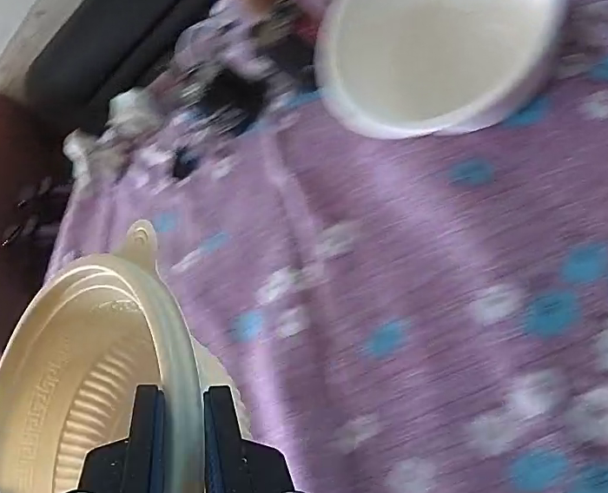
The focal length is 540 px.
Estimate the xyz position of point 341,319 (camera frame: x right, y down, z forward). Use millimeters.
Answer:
(21, 39, 288)

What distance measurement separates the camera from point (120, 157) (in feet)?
2.173

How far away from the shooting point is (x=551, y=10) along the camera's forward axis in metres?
0.211

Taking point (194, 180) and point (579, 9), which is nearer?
point (579, 9)

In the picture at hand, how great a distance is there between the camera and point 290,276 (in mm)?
334

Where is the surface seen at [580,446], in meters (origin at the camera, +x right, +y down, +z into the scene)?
(0.109, 0.071, 0.172)

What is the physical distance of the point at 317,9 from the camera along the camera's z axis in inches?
15.56

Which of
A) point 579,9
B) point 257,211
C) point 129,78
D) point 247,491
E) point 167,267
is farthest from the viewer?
point 129,78

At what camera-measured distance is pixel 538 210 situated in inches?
9.24

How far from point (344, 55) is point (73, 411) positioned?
0.817 feet

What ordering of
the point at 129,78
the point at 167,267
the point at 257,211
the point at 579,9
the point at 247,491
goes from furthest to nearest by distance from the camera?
the point at 129,78
the point at 167,267
the point at 257,211
the point at 579,9
the point at 247,491

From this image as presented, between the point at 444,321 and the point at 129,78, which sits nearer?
the point at 444,321

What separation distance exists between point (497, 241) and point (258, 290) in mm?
165

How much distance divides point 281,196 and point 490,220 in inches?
6.64

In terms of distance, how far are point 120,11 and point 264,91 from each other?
4.033 ft

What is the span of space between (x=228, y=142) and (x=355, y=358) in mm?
279

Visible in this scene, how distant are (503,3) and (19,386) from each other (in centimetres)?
32.9

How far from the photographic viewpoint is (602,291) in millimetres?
196

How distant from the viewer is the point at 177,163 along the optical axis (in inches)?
19.90

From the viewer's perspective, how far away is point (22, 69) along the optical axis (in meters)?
1.731

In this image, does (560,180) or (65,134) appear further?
(65,134)

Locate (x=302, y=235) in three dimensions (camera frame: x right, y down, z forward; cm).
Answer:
(-0.1, -0.7, 34.3)

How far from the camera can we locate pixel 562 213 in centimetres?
22.4
